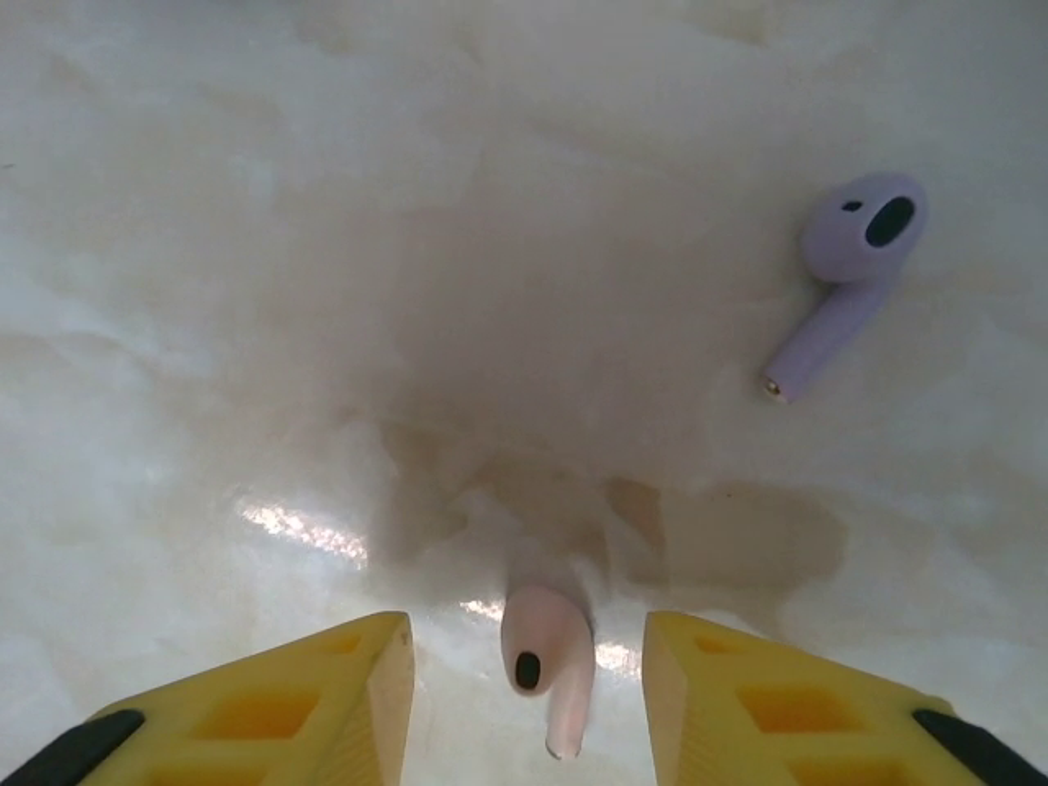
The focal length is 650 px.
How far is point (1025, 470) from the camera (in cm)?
9.6
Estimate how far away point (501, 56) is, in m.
0.088
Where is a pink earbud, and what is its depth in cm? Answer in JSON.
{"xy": [546, 645], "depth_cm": 9.7}
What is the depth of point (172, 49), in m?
0.091
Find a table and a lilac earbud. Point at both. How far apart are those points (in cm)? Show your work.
Table: at (246, 246), depth ≈ 9.7 cm
Lilac earbud: at (842, 272), depth ≈ 8.4 cm
Difference across the image ≈ 8.4 cm
Depth difference = 9.7 - 8.4 = 1.3 cm
Distance = √(difference across the image² + depth difference²) = √(8.4² + 1.3²) = 8.5 cm
